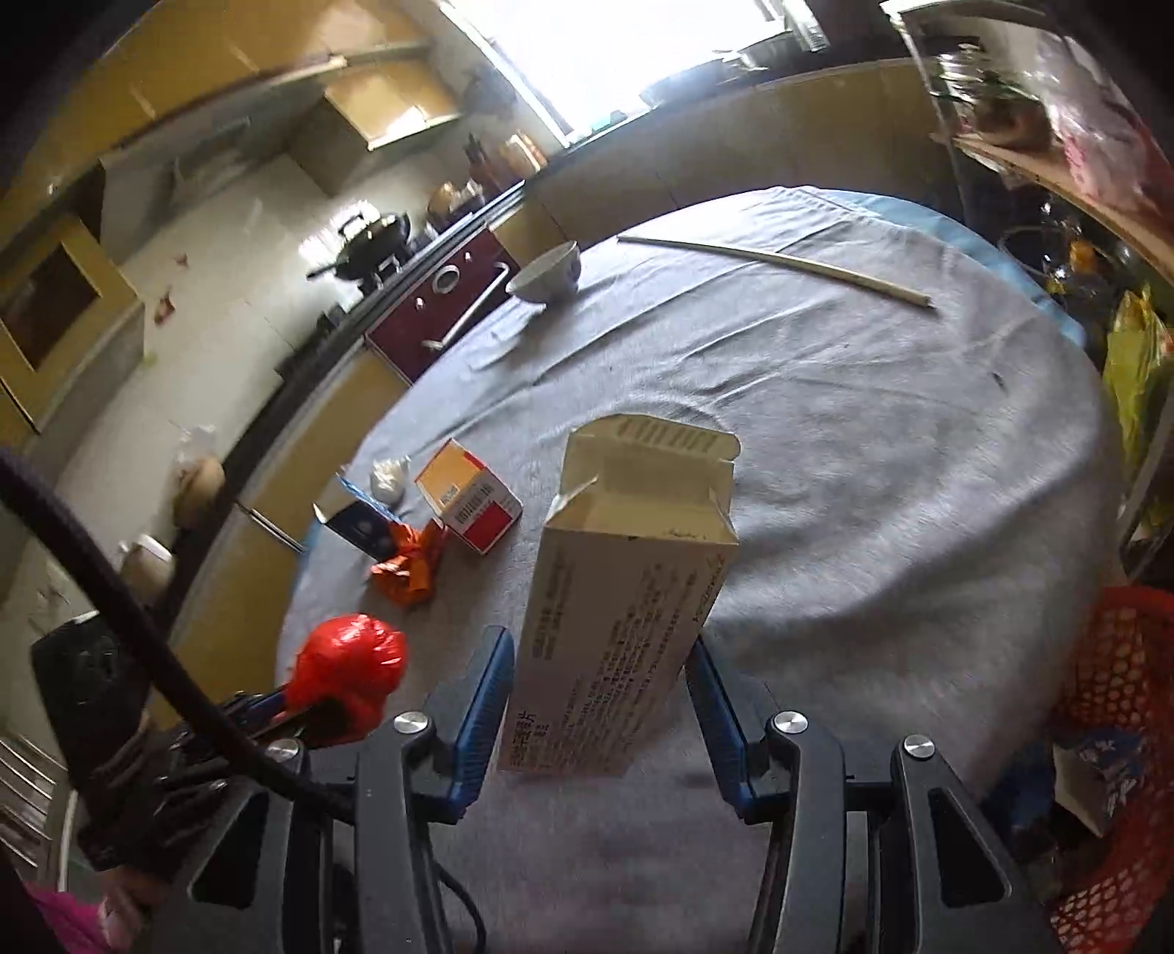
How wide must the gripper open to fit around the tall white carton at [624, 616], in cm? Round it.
4 centimeters
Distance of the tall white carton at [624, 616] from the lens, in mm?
102 millimeters
